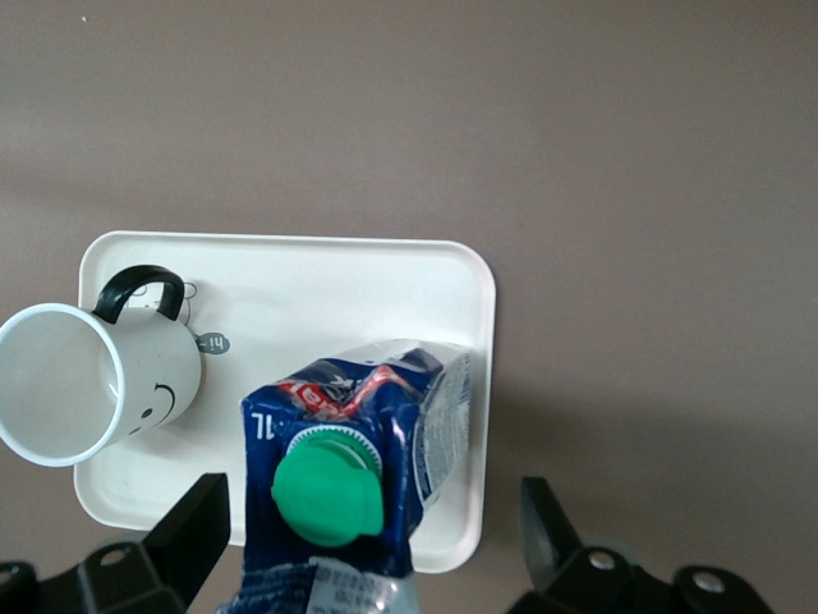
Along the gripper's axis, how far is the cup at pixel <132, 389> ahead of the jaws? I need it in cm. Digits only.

12.3

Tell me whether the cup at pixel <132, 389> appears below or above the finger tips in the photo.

above

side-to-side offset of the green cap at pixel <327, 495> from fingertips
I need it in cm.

left by 1.3

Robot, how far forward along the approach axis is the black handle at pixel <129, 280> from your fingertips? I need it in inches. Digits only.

5.6

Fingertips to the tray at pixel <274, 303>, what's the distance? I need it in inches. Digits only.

8.5

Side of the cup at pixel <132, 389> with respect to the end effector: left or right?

left

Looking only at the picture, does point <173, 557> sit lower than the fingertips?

yes

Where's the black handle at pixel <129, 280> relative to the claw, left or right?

left

